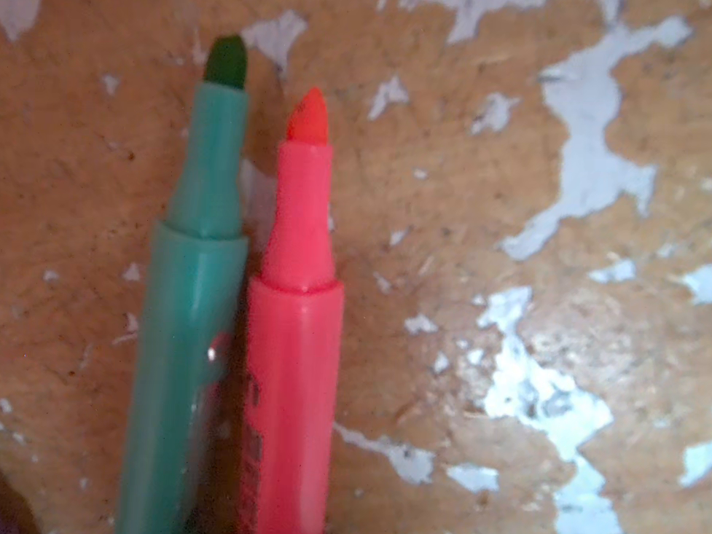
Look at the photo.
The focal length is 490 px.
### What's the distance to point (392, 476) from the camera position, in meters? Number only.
0.093

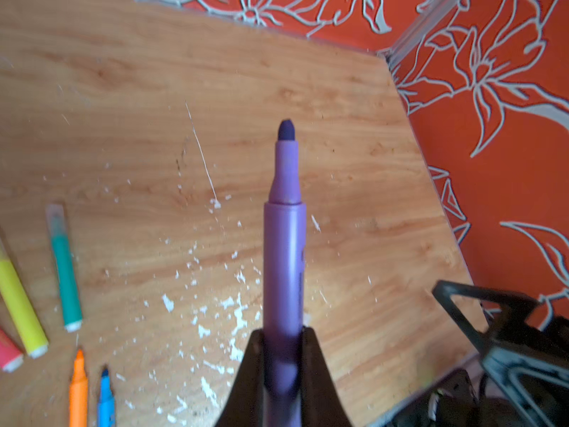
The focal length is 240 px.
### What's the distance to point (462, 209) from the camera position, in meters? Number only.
0.643

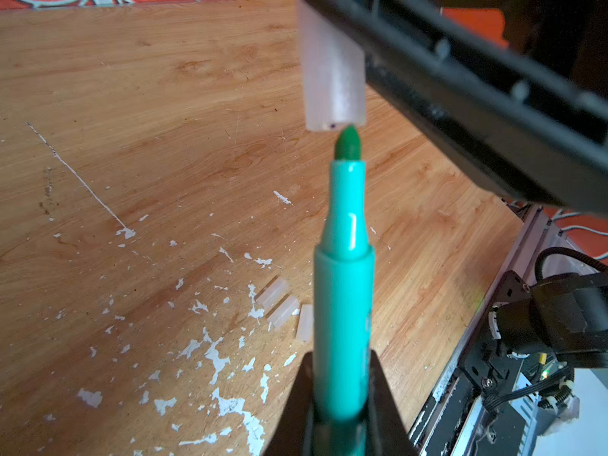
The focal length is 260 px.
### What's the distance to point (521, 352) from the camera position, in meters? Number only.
0.313

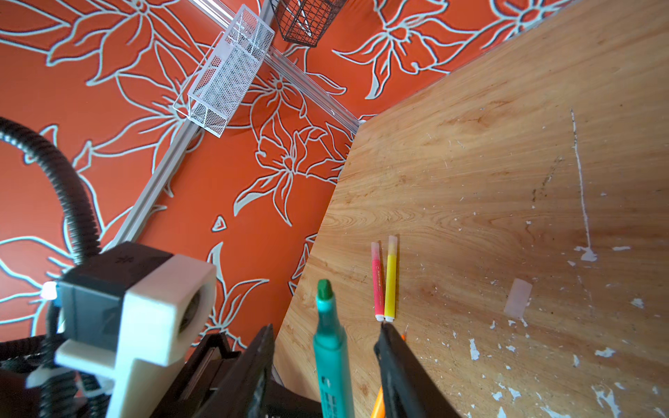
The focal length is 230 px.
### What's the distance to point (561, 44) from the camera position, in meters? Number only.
0.335

